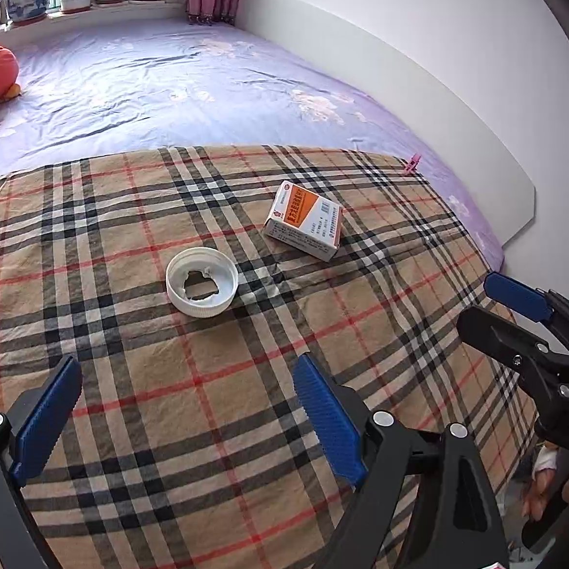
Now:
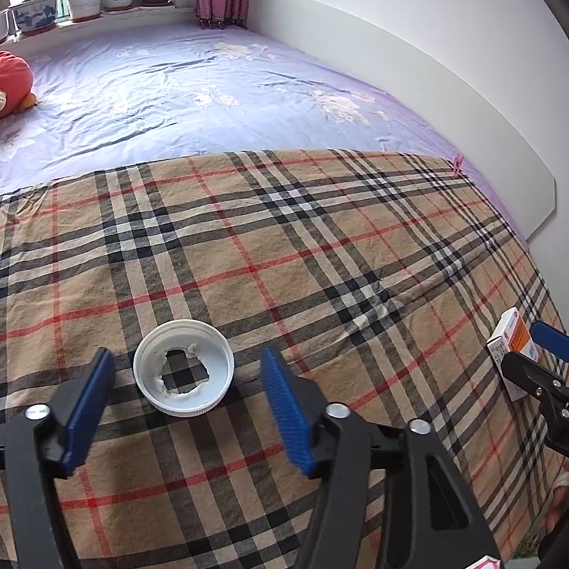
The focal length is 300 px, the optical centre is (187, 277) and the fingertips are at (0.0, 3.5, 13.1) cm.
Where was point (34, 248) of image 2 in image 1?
out of view
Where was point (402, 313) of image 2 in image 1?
[297, 295]
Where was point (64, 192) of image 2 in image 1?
[18, 183]
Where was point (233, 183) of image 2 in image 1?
[157, 176]
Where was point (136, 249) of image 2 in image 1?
[63, 231]
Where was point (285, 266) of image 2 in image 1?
[184, 246]
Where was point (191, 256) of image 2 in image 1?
[105, 237]
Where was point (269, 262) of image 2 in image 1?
[169, 243]
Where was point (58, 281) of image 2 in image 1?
[2, 255]
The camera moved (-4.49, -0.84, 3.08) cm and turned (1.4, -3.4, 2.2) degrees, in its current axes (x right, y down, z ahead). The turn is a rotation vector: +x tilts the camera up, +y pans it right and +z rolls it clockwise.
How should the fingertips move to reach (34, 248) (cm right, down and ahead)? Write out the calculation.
Same point in image 1: out of view, so can't triangulate
Estimated depth ≈ 16.4 cm
Right of the camera ≈ -9.3 cm
Down from the camera ≈ -1.7 cm
Offset = (right, down, depth) − fingertips = (-9.3, -1.7, 16.4) − (0.0, 3.5, 13.1) = (-9.3, -5.2, 3.3) cm
Would the fingertips close on that exact spot? no
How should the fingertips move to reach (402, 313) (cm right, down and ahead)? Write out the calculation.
Same point in image 1: (297, 295)
Lens distortion: too large to triangulate
Estimated depth ≈ 13.7 cm
Right of the camera ≈ 12.2 cm
Down from the camera ≈ 2.1 cm
Offset = (right, down, depth) − fingertips = (12.2, 2.1, 13.7) − (0.0, 3.5, 13.1) = (12.2, -1.4, 0.6) cm
Would the fingertips close on that exact spot? no
